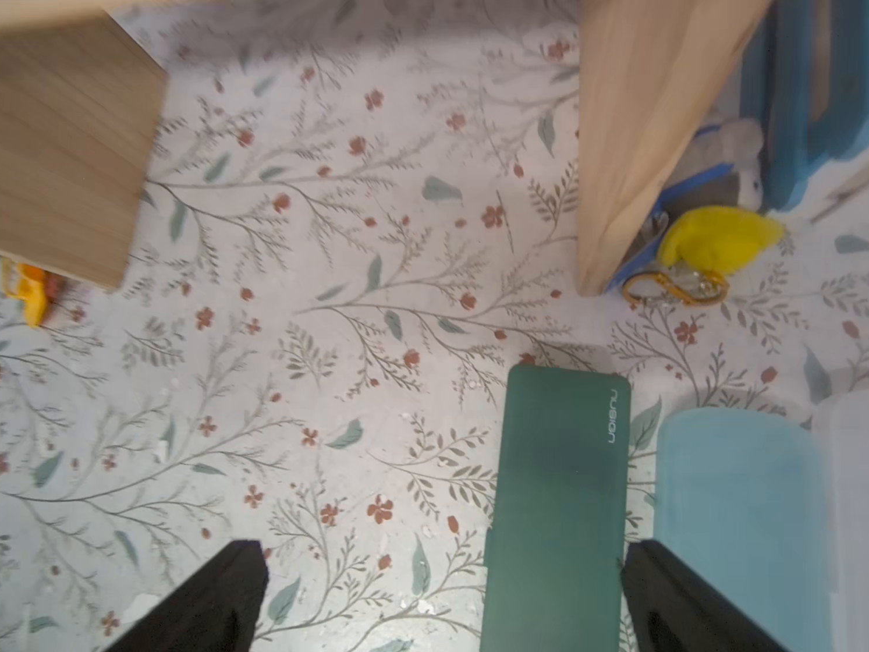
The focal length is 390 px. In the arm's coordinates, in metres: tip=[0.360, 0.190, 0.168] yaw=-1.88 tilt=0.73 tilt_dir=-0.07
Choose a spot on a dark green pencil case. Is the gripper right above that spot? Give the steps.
Dark green pencil case: pixel (555, 484)
Going straight down, the gripper lands at: (492, 500)
Offset right in the picture ≈ 0.034 m
Offset up in the picture ≈ 0.009 m
Picture right, in the arm's axes = (cos(yaw), sin(yaw)) = (cos(-1.88), sin(-1.88)) = (-0.304, -0.953)
Picture up, in the arm's axes = (-sin(yaw), cos(yaw)) = (0.953, -0.304)
Move = offset right × picture right + offset up × picture up = 0.034 × (-0.304, -0.953) + 0.009 × (0.953, -0.304) = (-0.002, -0.035) m
Goal = tip + move = (0.360, 0.190) + (-0.002, -0.035) = (0.358, 0.155) m
Length of the move = √((-0.002)² + (-0.035)²) = 0.035 m
Lined up (within 0.02 m)? 0.035 ≥ 0.02, so no
